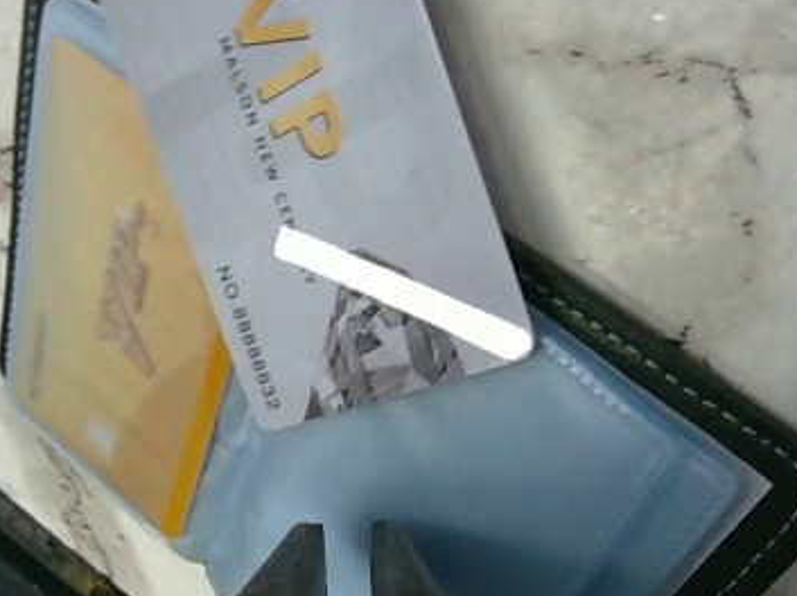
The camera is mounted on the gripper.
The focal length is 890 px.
Input: To push the grey card @ column 265, row 10 off the nearer of the photo's left and right edges, which side of it do I poke, left or right?
Output: right
Input: Sorting the image centre and the gold-tan card @ column 118, row 366 by x ascending, which comes first, the object or the centre?
Output: the object
Input: If the grey card @ column 265, row 10 were in the middle of the frame, which direction, right or left, would the camera turn to put the gold-tan card @ column 118, row 366 there instead?
Output: left
